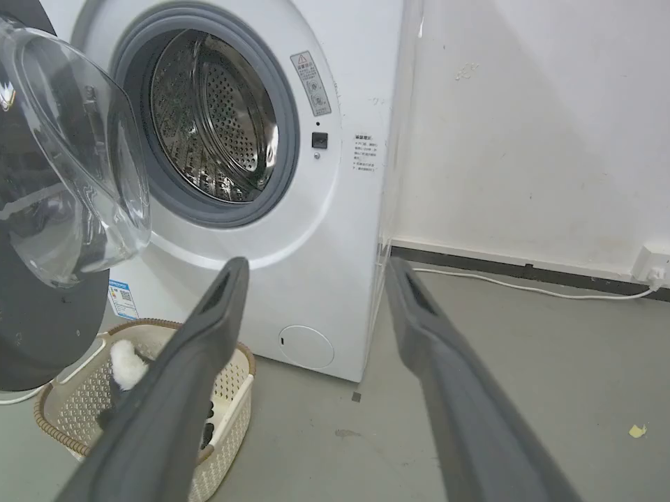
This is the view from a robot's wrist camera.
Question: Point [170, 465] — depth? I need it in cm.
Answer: 5.9 cm

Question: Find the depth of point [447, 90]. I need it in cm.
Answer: 86.9 cm

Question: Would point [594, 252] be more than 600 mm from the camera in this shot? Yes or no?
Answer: Yes

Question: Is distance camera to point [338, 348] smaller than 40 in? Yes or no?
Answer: Yes

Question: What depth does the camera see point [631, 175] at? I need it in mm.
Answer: 863 mm

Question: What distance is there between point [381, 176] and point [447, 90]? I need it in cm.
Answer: 55.2 cm

